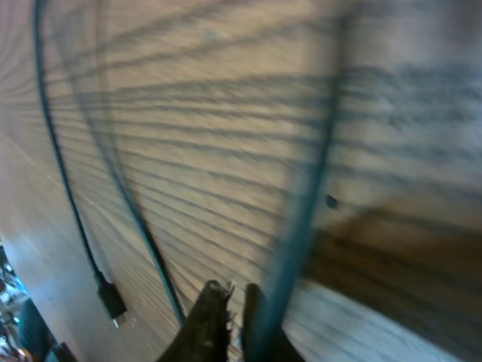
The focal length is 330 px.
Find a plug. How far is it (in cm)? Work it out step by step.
Pixel: (108, 293)
Endpoints: (98, 273), (123, 323)
Size in pixels = √((123 − 98)² + (323 − 273)²) = 56 px
Actual size ≈ 4.1 cm
Distance from the camera = focal length × actual size / size in pixels = 330 × 4.1 / 56 = 24.2 cm
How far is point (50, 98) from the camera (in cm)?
21.1
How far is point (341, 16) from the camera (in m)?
0.068
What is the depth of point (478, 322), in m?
0.067
